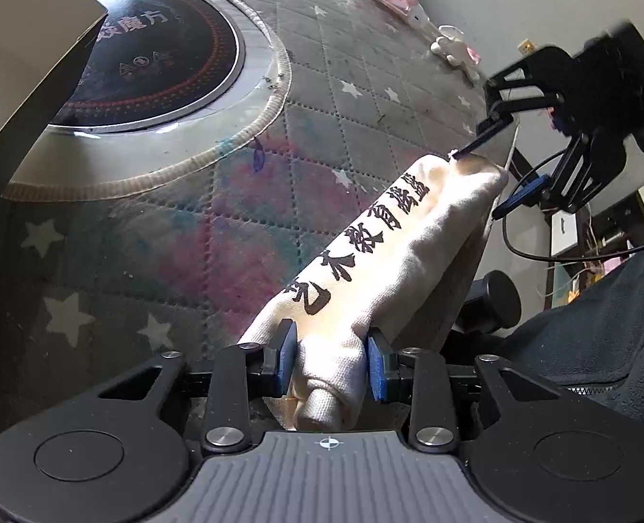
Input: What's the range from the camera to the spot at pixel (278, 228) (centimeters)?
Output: 21 centimeters
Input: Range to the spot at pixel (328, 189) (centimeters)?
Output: 24 centimeters
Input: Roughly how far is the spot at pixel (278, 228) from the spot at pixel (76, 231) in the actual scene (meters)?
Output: 0.11 meters
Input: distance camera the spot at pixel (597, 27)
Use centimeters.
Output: 118 centimeters
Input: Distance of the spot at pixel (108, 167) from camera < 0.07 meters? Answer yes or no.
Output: no
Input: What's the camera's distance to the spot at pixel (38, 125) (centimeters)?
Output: 13 centimeters
